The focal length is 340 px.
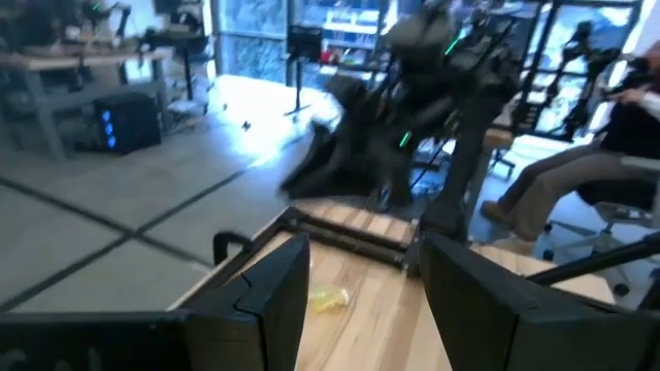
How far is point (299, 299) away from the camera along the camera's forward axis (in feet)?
0.287

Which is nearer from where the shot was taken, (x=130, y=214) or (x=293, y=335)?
(x=293, y=335)

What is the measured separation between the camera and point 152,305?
5.289 feet

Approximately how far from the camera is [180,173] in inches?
114.32

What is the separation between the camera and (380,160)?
307mm

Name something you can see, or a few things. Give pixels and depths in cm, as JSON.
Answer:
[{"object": "seated person", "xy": [566, 177], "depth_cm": 189.2}]

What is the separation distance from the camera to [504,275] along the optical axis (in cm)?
7.3

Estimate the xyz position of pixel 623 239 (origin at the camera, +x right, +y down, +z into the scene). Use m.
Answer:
(1.994, 0.351, 2.272)

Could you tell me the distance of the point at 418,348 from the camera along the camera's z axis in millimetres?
549

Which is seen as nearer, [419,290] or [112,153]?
[419,290]

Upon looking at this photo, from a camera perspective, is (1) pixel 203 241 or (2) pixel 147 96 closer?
(1) pixel 203 241

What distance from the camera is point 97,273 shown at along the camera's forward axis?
5.817ft

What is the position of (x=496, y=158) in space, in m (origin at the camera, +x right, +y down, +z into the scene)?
(1.664, -0.311, 3.394)

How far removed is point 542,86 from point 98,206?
3.114 m

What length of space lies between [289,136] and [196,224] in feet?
6.363

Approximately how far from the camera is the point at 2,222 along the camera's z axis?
210.1 centimetres

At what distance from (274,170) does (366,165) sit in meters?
2.865

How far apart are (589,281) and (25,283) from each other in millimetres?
2340
